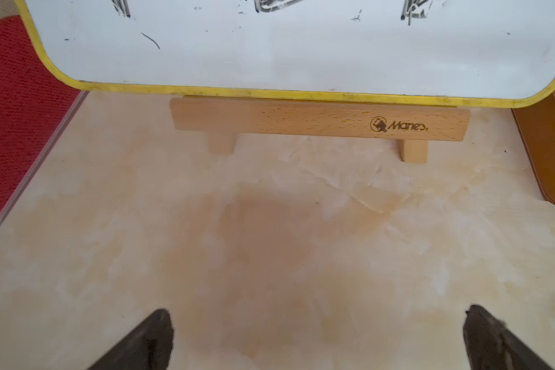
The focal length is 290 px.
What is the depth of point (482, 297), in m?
0.182
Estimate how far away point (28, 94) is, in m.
0.280
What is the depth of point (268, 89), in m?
0.199
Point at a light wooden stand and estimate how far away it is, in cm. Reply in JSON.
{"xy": [219, 116], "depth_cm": 18.9}
